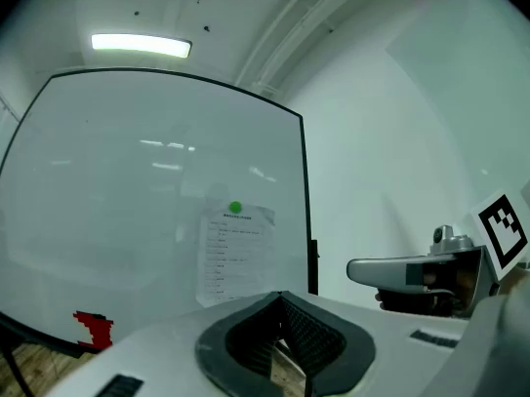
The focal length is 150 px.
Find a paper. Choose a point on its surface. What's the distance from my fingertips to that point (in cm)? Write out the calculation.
Where the fingertips would meet: pixel (285, 287), depth ≈ 11.0 cm
Paper: pixel (234, 254), depth ≈ 38.1 cm
Ahead = object depth − fingertip depth = 38.1 − 11.0 = 27.1 cm
Right of the fingertips ≈ -11.8 cm
Down from the fingertips ≈ 3.7 cm
Total distance = √(ahead² + right² + down²) = √(27.1² + (-11.8)² + 3.7²) = 29.8 cm
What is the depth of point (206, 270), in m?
0.339
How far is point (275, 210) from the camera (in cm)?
46.8
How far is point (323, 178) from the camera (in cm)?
104.5
